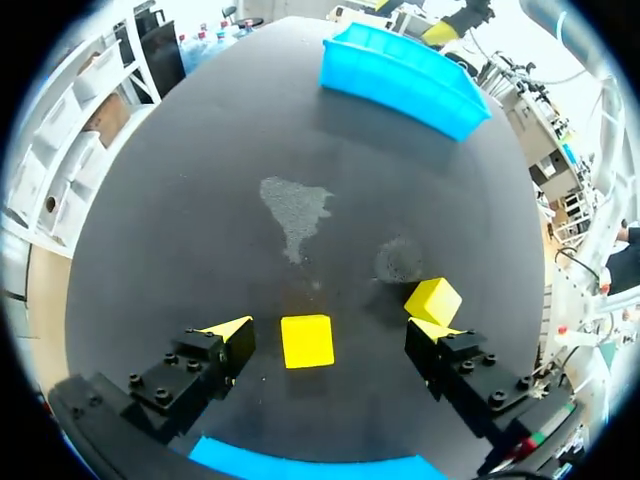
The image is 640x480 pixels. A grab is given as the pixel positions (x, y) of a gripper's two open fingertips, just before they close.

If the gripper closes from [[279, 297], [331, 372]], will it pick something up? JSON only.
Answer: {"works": true}

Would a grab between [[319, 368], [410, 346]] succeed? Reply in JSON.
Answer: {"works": false, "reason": "finger_hits_object"}

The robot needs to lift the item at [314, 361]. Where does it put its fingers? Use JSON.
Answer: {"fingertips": [[268, 340], [341, 332]]}

